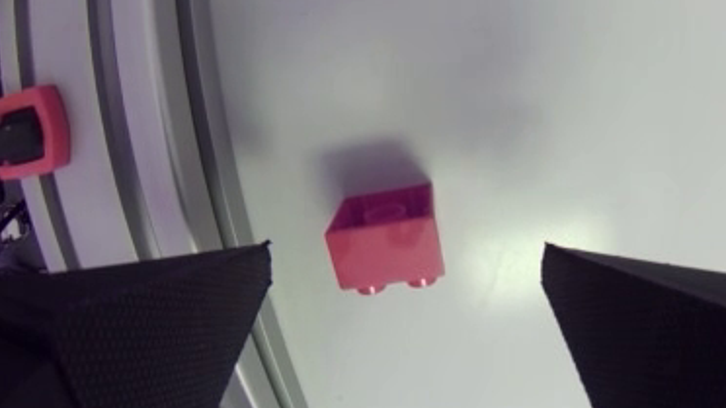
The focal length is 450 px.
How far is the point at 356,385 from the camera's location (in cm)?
18.7

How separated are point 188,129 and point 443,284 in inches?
4.13

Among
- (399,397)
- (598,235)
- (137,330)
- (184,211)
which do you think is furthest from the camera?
(399,397)

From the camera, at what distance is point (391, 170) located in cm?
15.2

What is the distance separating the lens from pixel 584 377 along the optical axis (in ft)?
0.27

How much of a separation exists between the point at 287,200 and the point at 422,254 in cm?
5.7

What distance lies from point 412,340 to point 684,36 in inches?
6.22

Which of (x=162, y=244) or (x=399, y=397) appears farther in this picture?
(x=399, y=397)

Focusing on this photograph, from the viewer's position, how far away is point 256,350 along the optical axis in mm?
166

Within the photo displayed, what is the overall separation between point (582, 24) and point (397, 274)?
0.334ft

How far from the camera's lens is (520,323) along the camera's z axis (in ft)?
0.54

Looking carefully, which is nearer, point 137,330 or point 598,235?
point 137,330

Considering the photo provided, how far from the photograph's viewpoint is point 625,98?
0.13 metres

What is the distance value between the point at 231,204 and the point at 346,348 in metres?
0.08

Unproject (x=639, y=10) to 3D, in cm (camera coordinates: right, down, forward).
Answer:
(9.5, -6.5, 12.1)

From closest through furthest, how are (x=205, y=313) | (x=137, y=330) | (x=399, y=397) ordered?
(x=137, y=330), (x=205, y=313), (x=399, y=397)

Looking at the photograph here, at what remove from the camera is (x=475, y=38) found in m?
0.13

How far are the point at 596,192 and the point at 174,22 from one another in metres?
0.15

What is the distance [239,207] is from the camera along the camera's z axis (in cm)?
16.1

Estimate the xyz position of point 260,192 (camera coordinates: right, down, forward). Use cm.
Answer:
(-3.8, -0.4, 16.1)

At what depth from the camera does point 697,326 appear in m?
0.05

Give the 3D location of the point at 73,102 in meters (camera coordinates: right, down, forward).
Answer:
(-0.094, -0.028, 0.118)
